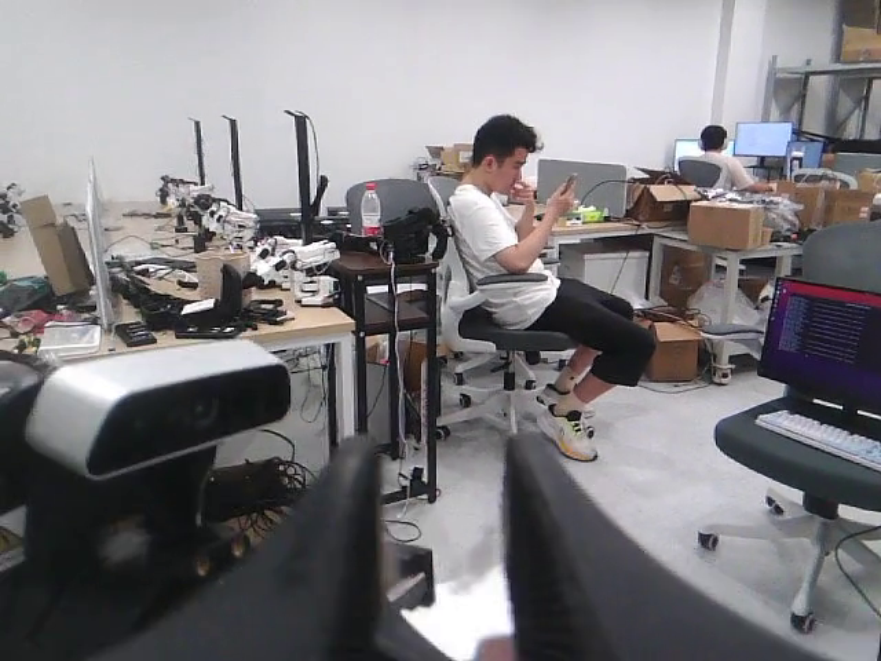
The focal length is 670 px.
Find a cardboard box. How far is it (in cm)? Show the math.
Location: (57, 240)
Edges: (38, 197), (76, 291)
Size in pixels = sqrt((76 - 38)^2 + (291 - 197)^2) = 101 px
Physical size: about 27.4 cm
Distance = focal length * physical size / size in pixels = 670 * 27.4 / 101 = 181.8 cm
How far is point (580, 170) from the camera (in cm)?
362.6
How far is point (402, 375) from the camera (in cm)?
252.5
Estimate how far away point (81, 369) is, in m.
0.19
